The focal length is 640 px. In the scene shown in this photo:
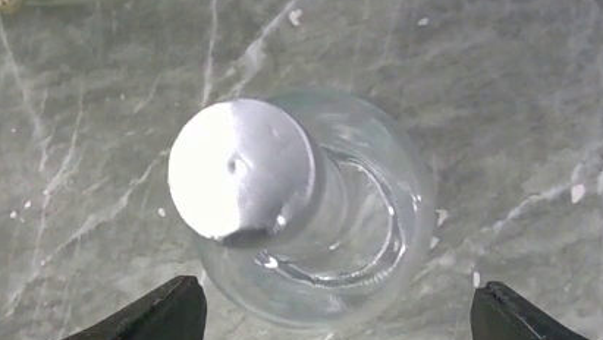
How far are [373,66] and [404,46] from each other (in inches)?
0.86

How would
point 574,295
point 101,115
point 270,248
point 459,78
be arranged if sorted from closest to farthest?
point 270,248, point 574,295, point 459,78, point 101,115

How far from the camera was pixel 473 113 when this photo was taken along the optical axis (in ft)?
1.194

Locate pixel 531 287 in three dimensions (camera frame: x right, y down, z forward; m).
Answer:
(0.129, 0.066, 0.343)

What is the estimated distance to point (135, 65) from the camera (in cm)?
40.4

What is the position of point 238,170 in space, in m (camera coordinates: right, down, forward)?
(-0.013, 0.000, 0.138)

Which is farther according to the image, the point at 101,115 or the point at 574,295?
the point at 101,115

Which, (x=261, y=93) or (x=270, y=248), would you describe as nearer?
(x=270, y=248)

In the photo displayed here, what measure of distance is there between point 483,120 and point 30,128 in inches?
10.82

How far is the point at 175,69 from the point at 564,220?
24.6cm

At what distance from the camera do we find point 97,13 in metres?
0.413

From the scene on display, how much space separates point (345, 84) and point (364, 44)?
26 mm

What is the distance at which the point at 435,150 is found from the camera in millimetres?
365

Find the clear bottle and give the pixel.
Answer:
(308,211)

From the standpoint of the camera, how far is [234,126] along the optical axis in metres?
0.141

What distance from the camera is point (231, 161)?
139 mm

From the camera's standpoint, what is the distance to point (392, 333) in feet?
1.157

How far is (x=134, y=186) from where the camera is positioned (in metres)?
0.392
